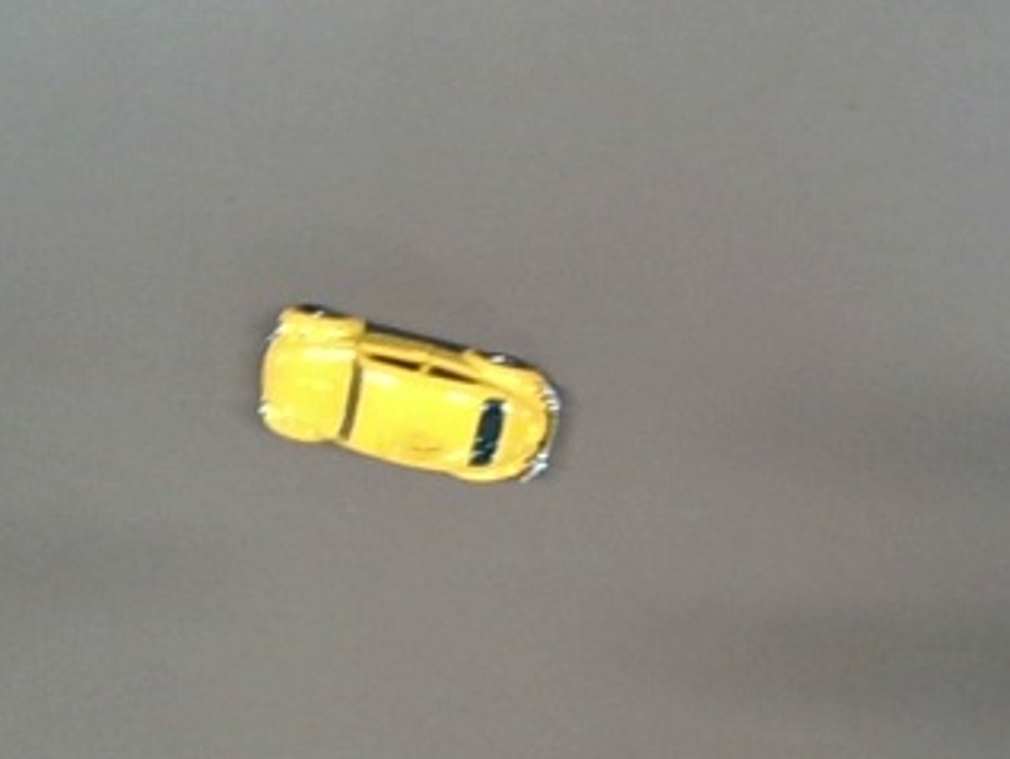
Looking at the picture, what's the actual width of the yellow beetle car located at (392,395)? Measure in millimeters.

Roughly 47 millimeters.

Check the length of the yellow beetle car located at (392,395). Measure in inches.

Roughly 4.2 inches.

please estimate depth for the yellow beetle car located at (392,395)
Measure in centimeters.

Roughly 43.3 centimeters.

